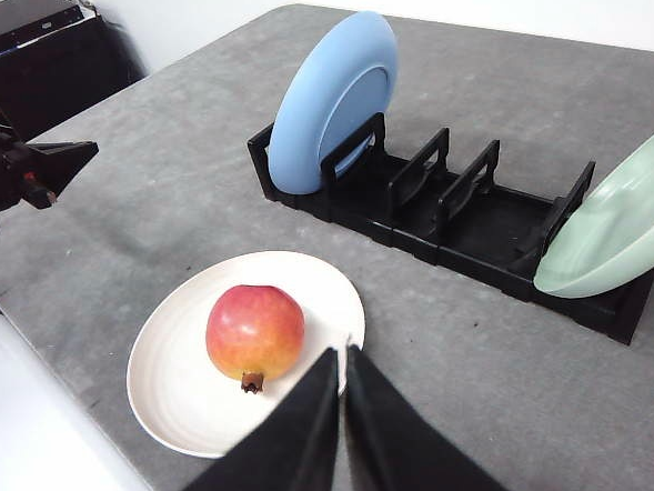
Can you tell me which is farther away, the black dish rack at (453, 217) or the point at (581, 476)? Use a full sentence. Given the black dish rack at (453, 217) and the point at (581, 476), the farther one from the lens is the black dish rack at (453, 217).
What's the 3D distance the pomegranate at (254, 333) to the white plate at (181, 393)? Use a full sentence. The 3D distance between the pomegranate at (254, 333) and the white plate at (181, 393) comes to 0.091 meters.
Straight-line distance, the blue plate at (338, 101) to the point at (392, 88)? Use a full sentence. distance from the blue plate at (338, 101) to the point at (392, 88) is roughly 0.108 meters
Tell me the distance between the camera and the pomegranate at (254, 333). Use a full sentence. In camera coordinates, the pomegranate at (254, 333) has a depth of 0.385 meters.
